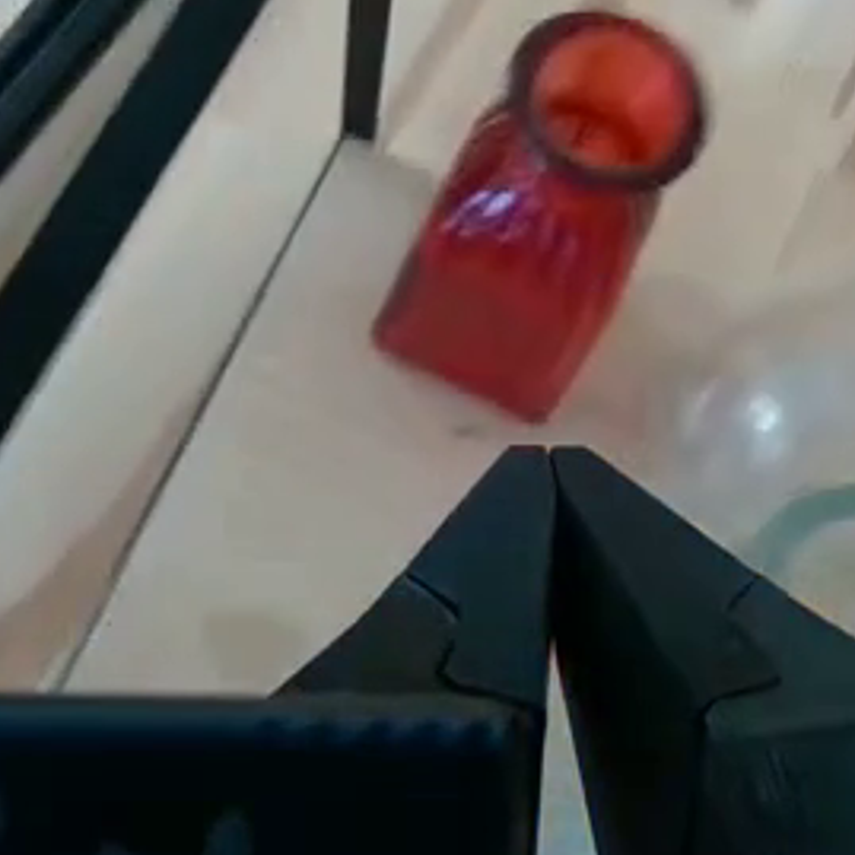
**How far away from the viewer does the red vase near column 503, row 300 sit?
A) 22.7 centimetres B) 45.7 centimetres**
A

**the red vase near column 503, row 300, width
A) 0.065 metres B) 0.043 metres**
B

